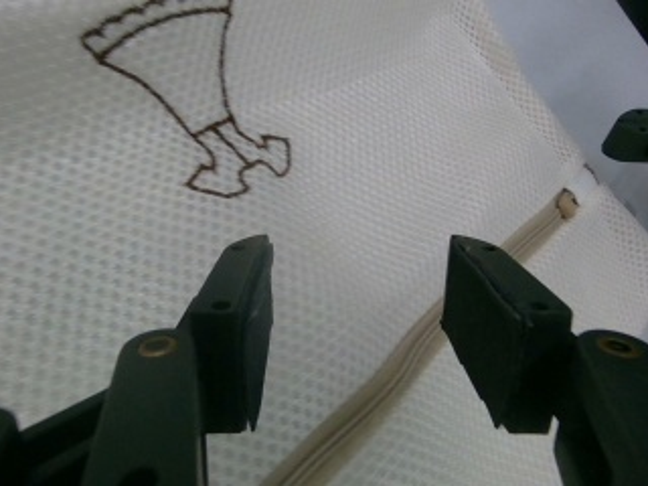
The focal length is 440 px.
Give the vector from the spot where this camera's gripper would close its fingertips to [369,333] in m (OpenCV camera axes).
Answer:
(0.011, 0.028, 0.062)

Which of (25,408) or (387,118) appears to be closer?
(25,408)

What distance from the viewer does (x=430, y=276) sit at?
20.0 centimetres

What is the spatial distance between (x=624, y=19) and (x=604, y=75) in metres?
0.10

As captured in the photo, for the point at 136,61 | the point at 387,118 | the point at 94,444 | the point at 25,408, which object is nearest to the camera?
the point at 94,444

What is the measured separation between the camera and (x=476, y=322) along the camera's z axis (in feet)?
0.28

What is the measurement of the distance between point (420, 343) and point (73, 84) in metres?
0.16

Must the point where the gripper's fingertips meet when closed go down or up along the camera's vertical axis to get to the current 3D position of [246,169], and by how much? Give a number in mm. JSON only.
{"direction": "up", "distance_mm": 36}

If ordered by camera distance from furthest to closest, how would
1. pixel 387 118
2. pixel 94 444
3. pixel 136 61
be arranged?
pixel 387 118
pixel 136 61
pixel 94 444

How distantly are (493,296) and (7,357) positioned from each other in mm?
125

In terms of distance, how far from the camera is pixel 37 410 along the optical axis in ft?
0.38

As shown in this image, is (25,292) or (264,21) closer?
(25,292)

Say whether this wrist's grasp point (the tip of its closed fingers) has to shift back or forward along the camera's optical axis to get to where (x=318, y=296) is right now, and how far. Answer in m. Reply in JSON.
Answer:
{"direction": "forward", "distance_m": 0.056}

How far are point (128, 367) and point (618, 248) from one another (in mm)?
286

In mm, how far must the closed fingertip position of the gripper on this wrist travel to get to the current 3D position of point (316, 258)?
62

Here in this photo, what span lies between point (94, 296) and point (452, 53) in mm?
218

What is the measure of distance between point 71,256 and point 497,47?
0.25 meters

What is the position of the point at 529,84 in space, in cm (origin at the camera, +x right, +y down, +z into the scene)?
(12.4, -9.6, 26.7)

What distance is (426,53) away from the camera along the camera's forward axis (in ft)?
0.78

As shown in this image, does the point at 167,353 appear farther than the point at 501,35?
No

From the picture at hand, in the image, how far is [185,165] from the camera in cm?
15.9

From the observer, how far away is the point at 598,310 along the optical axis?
0.791ft

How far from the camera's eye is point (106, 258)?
13.7cm

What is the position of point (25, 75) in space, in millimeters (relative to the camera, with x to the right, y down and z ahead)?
(-97, -54, 140)

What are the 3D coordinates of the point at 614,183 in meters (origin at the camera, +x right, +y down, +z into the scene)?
(0.197, -0.040, 0.299)

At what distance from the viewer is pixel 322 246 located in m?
0.18

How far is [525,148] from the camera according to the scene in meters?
0.25
